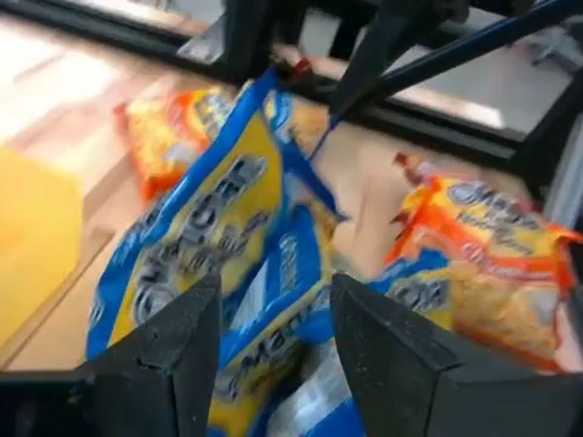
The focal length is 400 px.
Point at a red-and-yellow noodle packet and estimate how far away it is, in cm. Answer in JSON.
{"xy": [503, 248], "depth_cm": 28.3}
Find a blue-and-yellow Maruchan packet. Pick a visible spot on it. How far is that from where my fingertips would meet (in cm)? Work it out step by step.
Where the fingertips would meet: pixel (278, 290), depth ≈ 11.0 cm
Blue-and-yellow Maruchan packet: pixel (260, 350), depth ≈ 16.1 cm
Ahead = object depth - fingertip depth = 16.1 - 11.0 = 5.1 cm
Right of the fingertips ≈ -0.2 cm
Down from the fingertips ≈ 3.3 cm
Distance = sqrt(ahead^2 + right^2 + down^2) = sqrt(5.1^2 + (-0.2)^2 + 3.3^2) = 6.1 cm
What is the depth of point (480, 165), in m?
0.459
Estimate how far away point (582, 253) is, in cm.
47.8
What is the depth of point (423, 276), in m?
0.190
